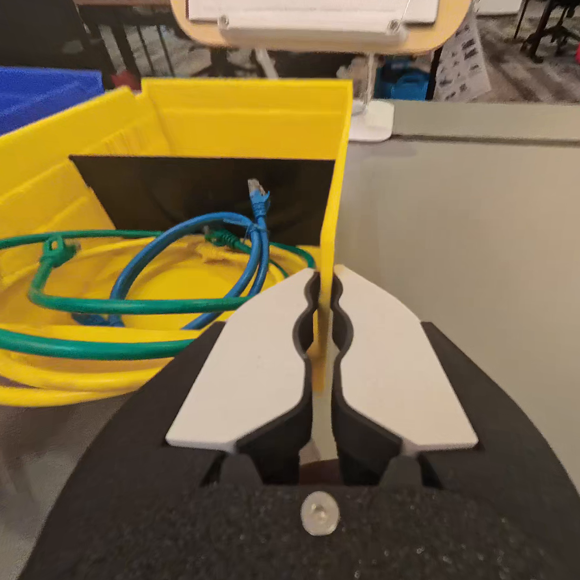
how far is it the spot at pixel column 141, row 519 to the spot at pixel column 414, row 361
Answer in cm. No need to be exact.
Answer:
I get 6 cm.
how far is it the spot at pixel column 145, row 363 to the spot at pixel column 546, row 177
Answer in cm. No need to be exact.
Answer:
I get 45 cm.
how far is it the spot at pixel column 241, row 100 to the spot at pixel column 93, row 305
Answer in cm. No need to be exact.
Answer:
I get 27 cm.
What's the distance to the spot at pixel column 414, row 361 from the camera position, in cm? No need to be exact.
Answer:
The camera is 8 cm from the spot at pixel column 414, row 361.
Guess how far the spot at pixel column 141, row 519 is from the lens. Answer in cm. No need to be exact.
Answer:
5 cm from the camera.
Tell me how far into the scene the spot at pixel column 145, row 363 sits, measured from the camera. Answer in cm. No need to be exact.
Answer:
The spot at pixel column 145, row 363 sits about 14 cm away.
